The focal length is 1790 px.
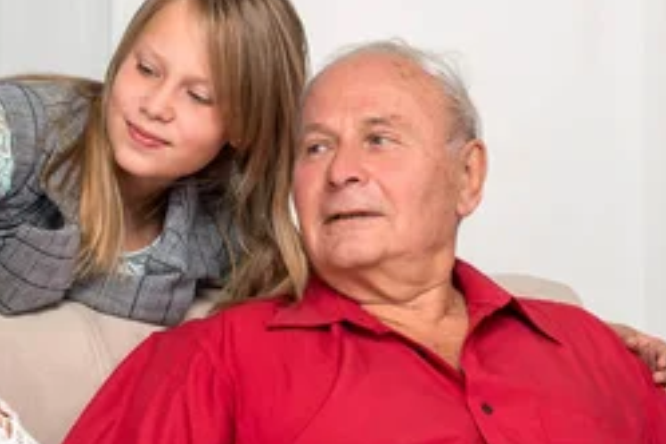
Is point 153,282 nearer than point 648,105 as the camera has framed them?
Yes

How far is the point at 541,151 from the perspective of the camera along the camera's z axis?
13.3ft

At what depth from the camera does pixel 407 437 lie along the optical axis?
2.09 metres

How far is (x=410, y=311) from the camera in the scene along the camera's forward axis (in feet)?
7.64

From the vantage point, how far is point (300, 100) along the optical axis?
7.84 ft

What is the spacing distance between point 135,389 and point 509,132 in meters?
2.07

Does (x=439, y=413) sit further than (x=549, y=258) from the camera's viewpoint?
No

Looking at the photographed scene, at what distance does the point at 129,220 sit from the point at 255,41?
0.95 feet

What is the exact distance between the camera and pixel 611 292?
4106mm

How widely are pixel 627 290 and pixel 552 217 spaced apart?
0.79 feet

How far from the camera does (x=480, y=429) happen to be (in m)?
2.12

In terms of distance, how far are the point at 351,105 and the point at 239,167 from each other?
0.68ft

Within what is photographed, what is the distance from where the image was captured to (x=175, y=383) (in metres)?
2.08

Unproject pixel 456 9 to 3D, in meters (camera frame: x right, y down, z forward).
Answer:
(0.27, -0.47, 3.95)

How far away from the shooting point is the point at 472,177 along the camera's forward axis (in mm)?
2412

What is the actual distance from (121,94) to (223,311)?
0.32m

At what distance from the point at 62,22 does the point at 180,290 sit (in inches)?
38.3

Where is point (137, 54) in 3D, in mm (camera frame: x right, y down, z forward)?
(-257, -220, 2349)

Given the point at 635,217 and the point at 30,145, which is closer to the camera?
the point at 30,145

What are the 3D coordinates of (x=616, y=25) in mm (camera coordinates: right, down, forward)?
(644, -447, 4108)

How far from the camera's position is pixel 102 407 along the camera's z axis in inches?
82.1
